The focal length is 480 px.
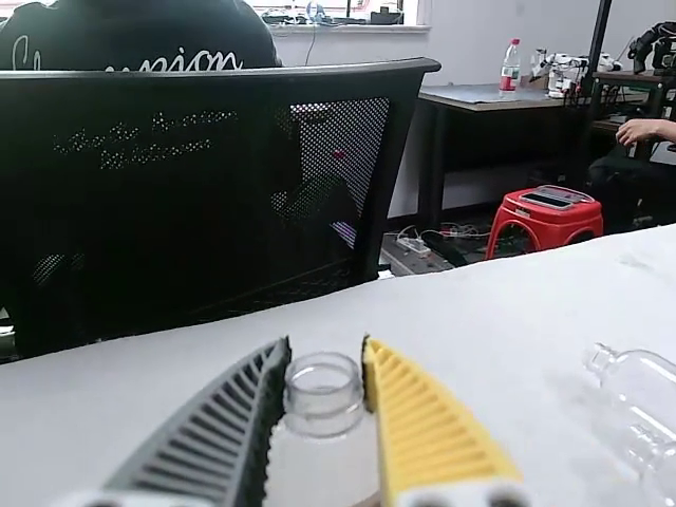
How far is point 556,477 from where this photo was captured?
0.239 meters

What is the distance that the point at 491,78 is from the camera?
2426 mm

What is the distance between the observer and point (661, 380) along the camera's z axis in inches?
11.57

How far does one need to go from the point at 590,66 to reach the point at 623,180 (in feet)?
1.710

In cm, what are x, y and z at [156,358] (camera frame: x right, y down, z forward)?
(-13.3, 7.5, 34.9)

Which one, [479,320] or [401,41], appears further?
[401,41]

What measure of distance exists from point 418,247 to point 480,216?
48.1cm

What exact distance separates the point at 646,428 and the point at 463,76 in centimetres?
238.5

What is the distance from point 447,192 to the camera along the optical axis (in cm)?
232.4

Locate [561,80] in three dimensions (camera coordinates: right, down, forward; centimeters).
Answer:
(89.0, -70.1, 191.9)

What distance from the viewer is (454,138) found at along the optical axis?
2.183 metres

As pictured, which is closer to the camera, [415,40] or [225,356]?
[225,356]

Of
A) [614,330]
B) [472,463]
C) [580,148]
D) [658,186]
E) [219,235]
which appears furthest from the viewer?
[580,148]

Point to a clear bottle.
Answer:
[321, 393]

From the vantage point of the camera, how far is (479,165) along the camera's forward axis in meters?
2.271

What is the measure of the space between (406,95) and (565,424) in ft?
1.156

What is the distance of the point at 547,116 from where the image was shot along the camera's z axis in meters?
2.263

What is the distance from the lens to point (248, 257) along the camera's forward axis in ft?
1.797
